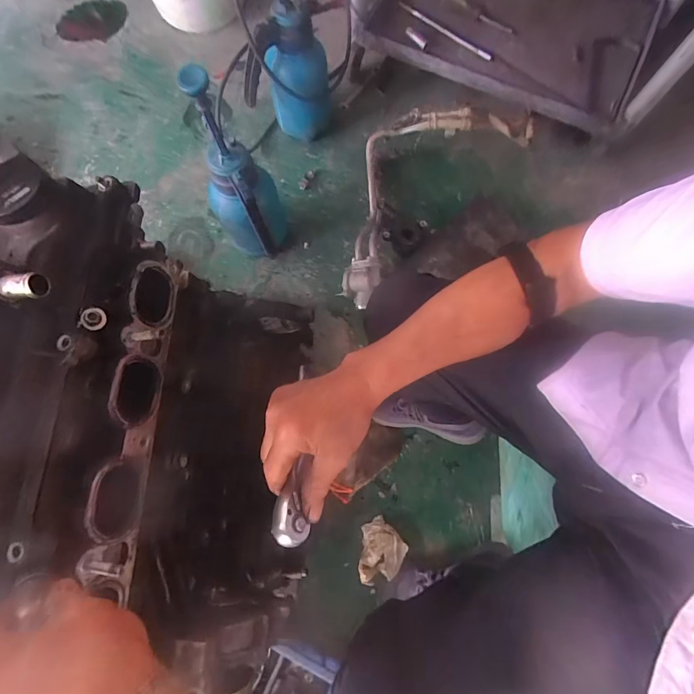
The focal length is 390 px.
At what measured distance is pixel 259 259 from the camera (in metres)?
0.91

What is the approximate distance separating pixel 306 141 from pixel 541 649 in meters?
1.05

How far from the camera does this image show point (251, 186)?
704 millimetres

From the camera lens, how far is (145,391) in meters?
0.35

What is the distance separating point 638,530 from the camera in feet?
1.22

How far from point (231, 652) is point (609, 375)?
1.576ft

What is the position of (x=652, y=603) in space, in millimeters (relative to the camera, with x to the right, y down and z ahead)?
(271, 227, 341)

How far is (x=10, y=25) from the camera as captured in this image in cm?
103.0

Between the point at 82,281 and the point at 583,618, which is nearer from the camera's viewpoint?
the point at 82,281

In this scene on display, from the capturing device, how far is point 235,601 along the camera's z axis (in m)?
0.43

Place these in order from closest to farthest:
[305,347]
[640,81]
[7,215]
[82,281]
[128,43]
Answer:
[7,215] < [82,281] < [305,347] < [640,81] < [128,43]

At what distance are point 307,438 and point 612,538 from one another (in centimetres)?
32.2

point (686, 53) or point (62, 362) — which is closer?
point (62, 362)

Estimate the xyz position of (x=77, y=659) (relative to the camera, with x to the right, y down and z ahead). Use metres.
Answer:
(-0.133, 0.155, 0.191)

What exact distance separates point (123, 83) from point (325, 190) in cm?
61.2

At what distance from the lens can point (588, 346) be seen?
0.42m

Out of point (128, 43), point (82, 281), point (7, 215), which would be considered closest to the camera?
point (7, 215)

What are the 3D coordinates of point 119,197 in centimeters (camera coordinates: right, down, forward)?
(-19.4, -12.7, 32.8)

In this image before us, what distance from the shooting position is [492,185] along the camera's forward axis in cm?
96.5

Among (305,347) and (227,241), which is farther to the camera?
(227,241)

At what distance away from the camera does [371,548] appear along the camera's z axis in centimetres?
74.6

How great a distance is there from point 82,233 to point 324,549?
2.264 ft

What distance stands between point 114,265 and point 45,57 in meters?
1.12
